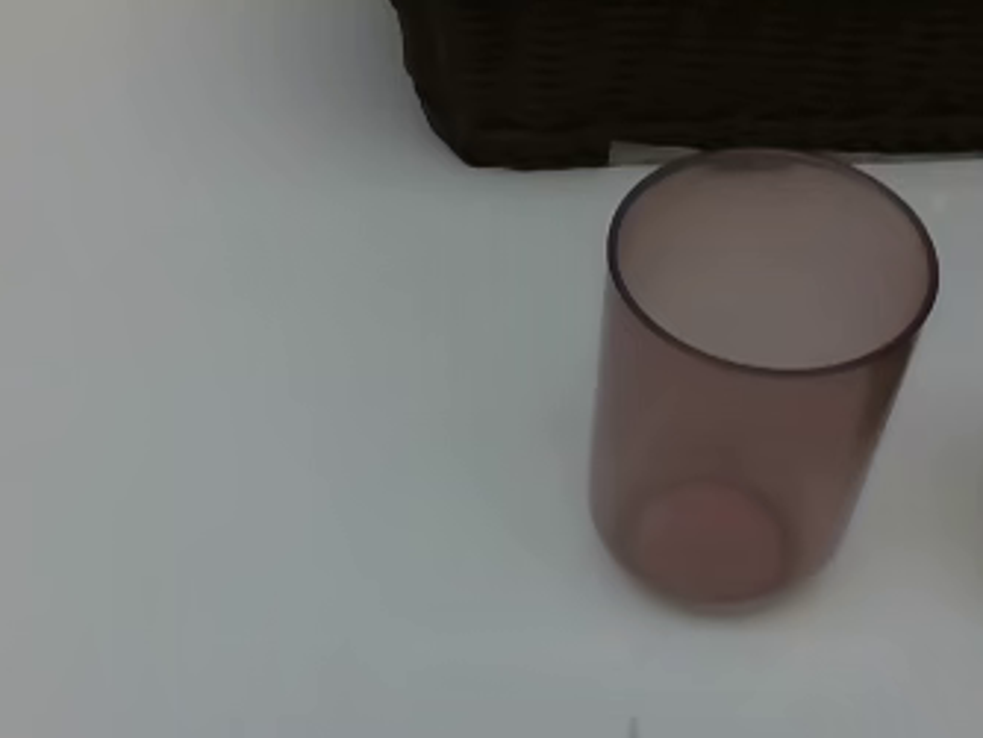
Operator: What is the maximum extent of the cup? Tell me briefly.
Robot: Looks like 108 mm.
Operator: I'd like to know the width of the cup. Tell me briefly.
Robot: 64 mm wide.
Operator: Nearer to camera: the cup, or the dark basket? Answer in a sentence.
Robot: The cup is closest.
